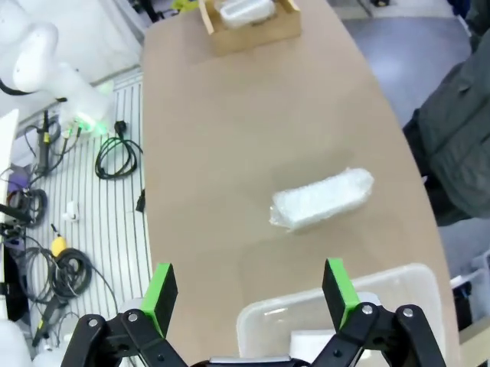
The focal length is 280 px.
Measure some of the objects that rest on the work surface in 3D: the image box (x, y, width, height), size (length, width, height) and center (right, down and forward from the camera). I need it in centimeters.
bubble wrapped package: [270, 168, 104, 62]; [18.8, 6.5, 7.9]; [13.7, 3.6, 49.2] cm

